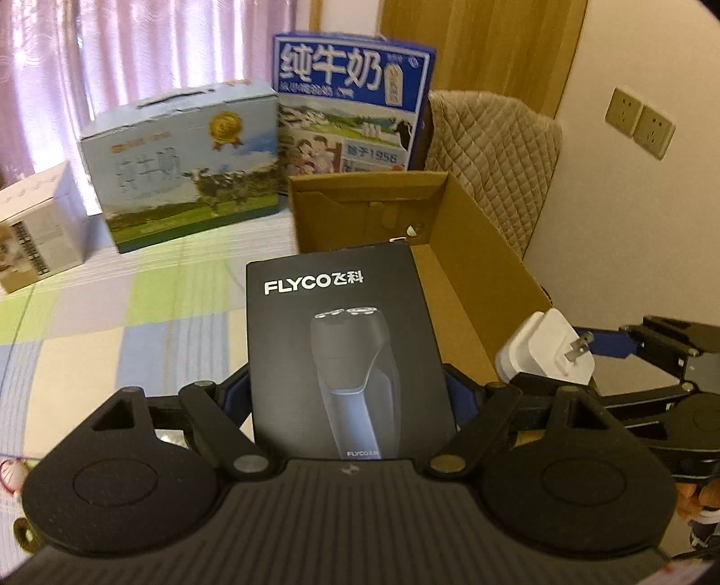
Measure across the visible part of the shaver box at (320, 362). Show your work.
True size: about 7.4 cm
Edges: (250, 372), (437, 347)
Apparent size = sqrt((437 - 250)^2 + (372 - 347)^2) = 189 px
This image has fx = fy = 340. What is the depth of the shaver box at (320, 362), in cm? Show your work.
Depth = focal length * true size / apparent size = 340 * 7.4 / 189 = 13.3 cm
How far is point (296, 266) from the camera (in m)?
0.147
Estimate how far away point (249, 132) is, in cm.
40.8
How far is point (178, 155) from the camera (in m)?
0.383
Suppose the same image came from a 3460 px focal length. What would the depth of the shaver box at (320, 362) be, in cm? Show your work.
Depth = focal length * true size / apparent size = 3460 * 7.4 / 189 = 135.5 cm
